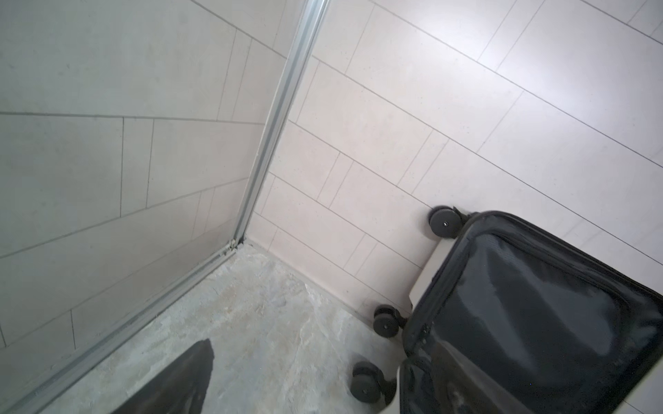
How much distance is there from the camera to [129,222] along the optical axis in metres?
0.317

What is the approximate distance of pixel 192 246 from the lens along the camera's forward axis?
48.5 cm

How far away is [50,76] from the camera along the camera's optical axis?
0.175 m

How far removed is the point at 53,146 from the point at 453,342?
65.9 cm

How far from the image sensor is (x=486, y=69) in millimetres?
429

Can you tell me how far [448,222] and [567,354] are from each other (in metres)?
0.309

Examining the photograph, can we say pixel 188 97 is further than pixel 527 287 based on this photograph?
No

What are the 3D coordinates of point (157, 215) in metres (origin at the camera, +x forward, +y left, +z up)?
(0.356, 0.251, 0.007)

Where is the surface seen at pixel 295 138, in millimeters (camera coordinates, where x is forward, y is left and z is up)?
(572, 63, 187)

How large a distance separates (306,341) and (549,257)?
1.626 ft

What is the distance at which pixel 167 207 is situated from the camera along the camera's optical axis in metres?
0.367

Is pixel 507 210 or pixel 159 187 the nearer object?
pixel 159 187

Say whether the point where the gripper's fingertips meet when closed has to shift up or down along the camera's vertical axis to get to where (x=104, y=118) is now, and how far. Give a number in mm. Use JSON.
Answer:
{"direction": "up", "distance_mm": 143}

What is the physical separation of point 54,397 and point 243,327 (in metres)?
0.250

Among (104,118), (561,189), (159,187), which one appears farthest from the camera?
(561,189)

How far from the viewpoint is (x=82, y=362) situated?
320mm

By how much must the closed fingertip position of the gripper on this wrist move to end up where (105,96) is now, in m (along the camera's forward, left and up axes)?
(0.120, 0.198, 0.159)

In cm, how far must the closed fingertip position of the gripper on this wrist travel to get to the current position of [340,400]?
43.7

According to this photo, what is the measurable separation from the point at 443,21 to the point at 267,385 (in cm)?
68.4

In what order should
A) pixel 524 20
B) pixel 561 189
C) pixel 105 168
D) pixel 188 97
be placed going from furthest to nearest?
pixel 561 189 → pixel 524 20 → pixel 188 97 → pixel 105 168

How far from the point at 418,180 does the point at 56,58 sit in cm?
54.3

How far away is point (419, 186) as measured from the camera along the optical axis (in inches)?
20.65

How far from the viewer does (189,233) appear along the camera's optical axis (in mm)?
454

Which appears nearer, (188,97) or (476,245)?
(188,97)

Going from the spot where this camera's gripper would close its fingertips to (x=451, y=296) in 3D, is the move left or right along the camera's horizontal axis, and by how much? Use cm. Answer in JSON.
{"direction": "right", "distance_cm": 26.4}

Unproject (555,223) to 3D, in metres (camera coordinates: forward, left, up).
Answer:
(0.473, -0.480, -0.005)

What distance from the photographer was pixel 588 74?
15.64 inches
